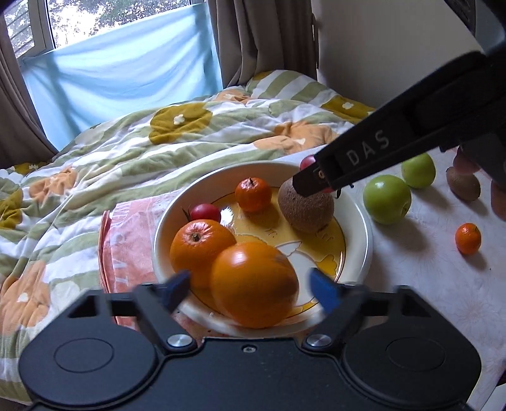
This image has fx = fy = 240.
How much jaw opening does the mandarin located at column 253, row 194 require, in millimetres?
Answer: Around 38 millimetres
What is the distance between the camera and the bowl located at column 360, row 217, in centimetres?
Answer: Around 20.1 centimetres
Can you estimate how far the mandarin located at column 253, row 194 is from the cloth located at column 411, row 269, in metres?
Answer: Around 0.180 metres
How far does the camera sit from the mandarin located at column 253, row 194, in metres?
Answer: Around 0.239 metres
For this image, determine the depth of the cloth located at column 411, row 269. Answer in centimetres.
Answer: Around 19.0 centimetres
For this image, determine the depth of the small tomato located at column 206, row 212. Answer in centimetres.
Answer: Around 22.9 centimetres
